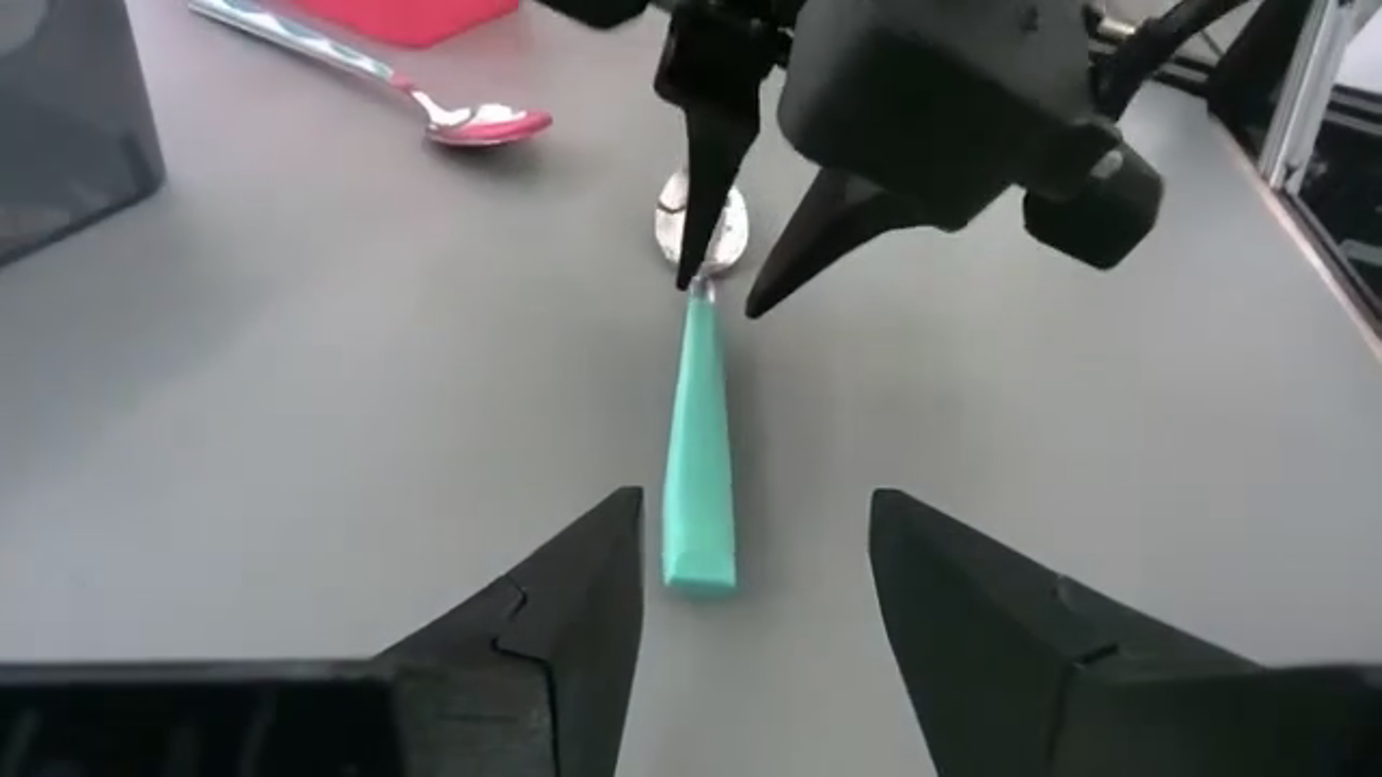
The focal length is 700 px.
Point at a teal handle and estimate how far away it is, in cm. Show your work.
Pixel: (698, 488)
Edge pixels: (670, 442), (728, 442)
Apparent size = 728 - 670 = 58 px
True size ≈ 1.7 cm
Distance = focal length × true size / apparent size = 700 × 1.7 / 58 = 20.5 cm
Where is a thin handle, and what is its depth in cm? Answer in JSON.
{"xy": [342, 61], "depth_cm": 31.3}
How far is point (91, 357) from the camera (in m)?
0.196
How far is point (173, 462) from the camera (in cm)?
17.9
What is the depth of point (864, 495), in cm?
21.8
